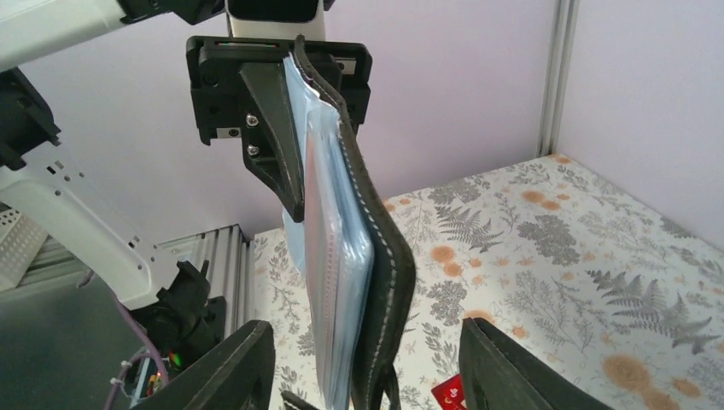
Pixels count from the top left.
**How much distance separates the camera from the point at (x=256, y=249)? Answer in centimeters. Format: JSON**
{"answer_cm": 71.8}

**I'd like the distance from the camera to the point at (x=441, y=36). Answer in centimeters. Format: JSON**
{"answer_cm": 67.2}

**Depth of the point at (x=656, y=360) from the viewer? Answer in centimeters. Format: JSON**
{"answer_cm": 43.0}

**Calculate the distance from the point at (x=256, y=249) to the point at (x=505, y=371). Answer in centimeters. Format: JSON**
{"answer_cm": 69.3}

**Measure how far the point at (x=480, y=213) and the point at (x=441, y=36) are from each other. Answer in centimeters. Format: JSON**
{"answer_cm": 33.7}

